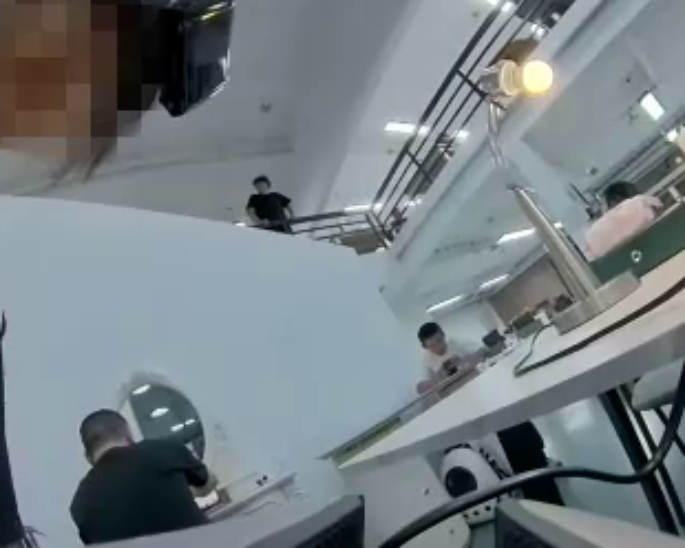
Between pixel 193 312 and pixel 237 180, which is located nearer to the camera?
pixel 193 312

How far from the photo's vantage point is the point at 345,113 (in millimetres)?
5288

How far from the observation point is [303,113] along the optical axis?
18.862 ft

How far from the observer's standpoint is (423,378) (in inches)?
89.63

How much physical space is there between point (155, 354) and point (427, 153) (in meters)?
3.965

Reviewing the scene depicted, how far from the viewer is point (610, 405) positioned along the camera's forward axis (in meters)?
0.505

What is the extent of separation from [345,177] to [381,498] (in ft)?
20.756

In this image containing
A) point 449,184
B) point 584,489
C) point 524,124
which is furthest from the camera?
point 449,184

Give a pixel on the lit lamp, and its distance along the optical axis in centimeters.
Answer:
[531, 74], 43.6 centimeters

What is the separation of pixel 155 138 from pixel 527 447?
620.7cm

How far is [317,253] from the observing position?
2.621 metres

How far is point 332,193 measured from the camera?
22.342ft

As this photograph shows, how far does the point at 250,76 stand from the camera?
4.871 meters

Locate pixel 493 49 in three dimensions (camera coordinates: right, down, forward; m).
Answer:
(1.567, -2.662, 3.341)

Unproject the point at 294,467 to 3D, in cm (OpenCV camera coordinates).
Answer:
(-30.3, 104.3, 168.2)

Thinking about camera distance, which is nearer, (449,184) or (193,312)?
(193,312)

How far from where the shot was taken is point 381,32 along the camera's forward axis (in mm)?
4157

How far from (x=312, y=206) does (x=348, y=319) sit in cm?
497.9
